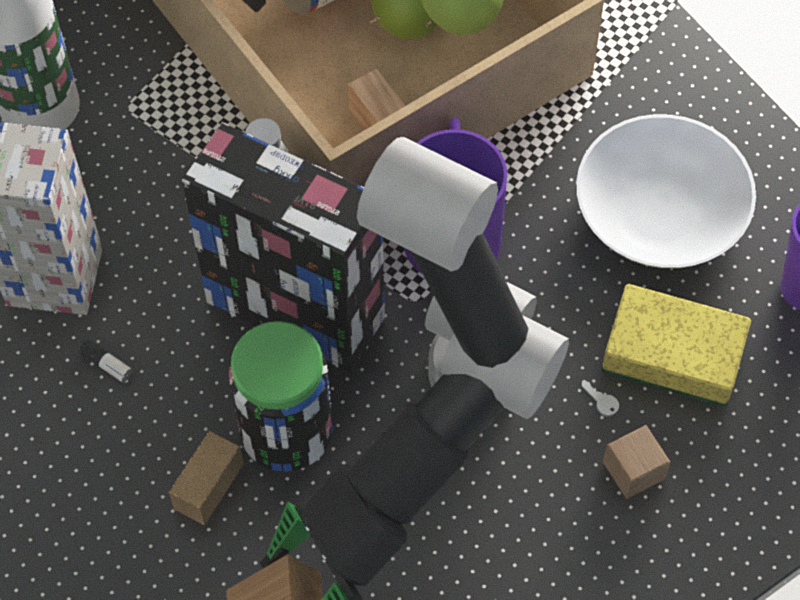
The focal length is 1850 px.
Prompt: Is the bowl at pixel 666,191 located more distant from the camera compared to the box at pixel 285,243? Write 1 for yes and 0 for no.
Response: 1

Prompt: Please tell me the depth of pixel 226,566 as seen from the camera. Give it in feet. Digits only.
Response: 5.1

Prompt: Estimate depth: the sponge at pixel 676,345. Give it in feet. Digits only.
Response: 5.3

